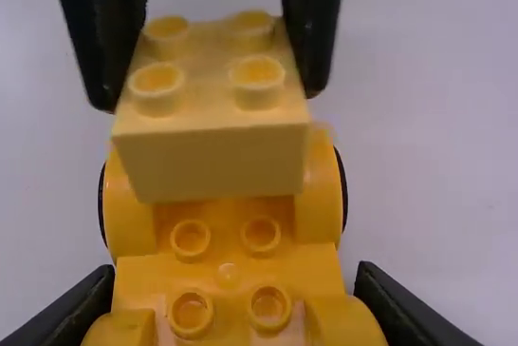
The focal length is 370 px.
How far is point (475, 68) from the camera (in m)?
0.159
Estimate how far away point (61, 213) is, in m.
0.117
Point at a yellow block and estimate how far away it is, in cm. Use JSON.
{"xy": [212, 121], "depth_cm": 6.0}
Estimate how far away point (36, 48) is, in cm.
16.5
